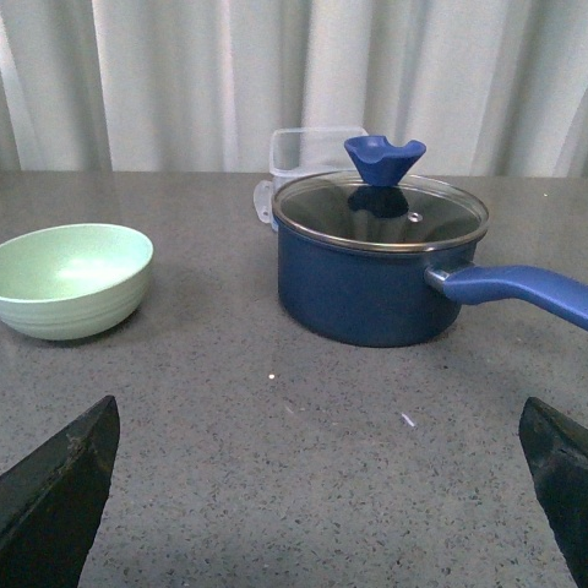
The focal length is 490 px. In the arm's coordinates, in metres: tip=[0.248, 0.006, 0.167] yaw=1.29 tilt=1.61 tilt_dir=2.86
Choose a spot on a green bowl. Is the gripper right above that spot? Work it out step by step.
Green bowl: at (60, 278)
Spot straight below the gripper: below the image
Offset right in the image: about -0.200 m
Offset up in the image: about 0.319 m
Image right, in the arm's axes = (cos(yaw), sin(yaw)) = (cos(1.29), sin(1.29)) = (0.277, 0.961)
Image up, in the arm's axes = (-sin(yaw), cos(yaw)) = (-0.961, 0.277)
Move = offset right * image right + offset up * image up = -0.200 * (0.277, 0.961) + 0.319 * (-0.961, 0.277) = (-0.362, -0.104) m
New position = tip + move = (0.248, 0.006) + (-0.362, -0.104) = (-0.114, -0.098) m
Length of the move = sqrt((-0.362)^2 + (-0.104)^2) = 0.377 m
Lined up (within 0.02 m)? 0.377 >= 0.02, so no
